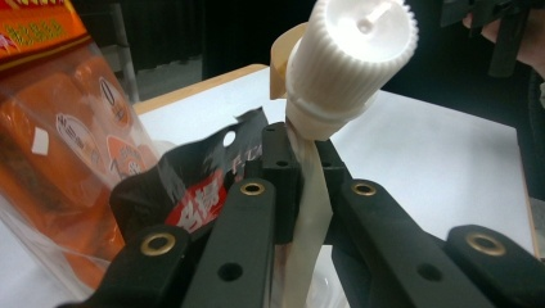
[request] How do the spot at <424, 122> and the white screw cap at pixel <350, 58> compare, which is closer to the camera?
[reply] The white screw cap at pixel <350, 58>, by the look of it.
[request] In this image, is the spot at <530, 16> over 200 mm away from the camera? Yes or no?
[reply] yes
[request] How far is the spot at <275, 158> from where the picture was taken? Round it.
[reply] It's roughly 9 cm from the lens.
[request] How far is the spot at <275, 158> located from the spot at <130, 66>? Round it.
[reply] ~198 cm
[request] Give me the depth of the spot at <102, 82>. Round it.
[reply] 19 cm or so.
